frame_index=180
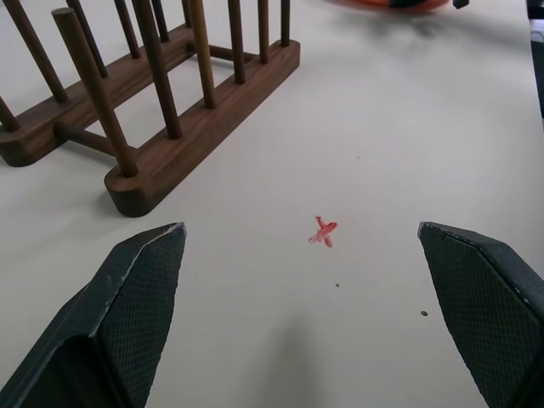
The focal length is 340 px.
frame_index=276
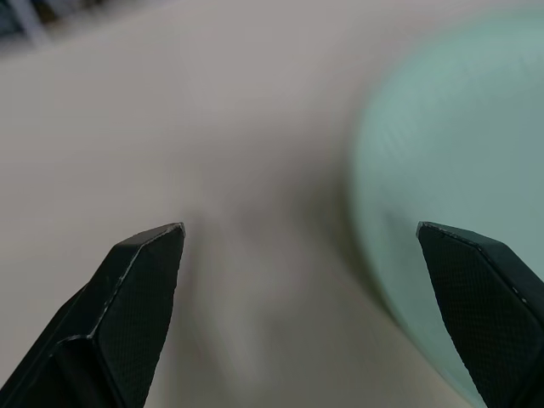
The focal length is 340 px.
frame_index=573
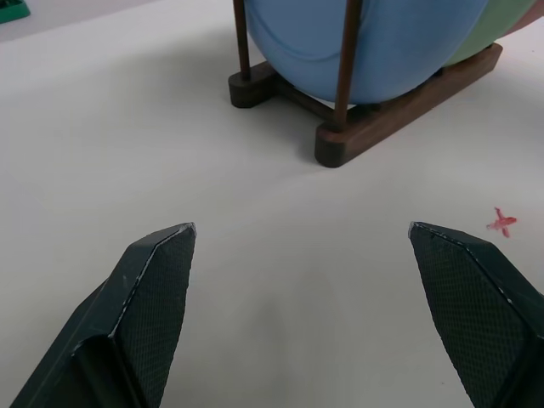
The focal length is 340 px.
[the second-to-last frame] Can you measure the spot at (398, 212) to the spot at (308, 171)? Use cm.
3.7
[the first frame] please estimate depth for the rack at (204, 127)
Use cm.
20.6
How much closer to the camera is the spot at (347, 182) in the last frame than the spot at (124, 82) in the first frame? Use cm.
5.1
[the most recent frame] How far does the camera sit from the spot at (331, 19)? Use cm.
17.7
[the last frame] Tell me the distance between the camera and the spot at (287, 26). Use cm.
20.4
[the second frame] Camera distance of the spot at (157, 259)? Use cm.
8.2
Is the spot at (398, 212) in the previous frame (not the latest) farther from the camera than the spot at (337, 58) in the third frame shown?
No
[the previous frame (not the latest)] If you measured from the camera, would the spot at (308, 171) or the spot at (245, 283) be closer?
spot at (245, 283)
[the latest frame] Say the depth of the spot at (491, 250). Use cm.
7.4
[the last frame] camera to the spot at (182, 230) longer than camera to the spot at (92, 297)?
Yes
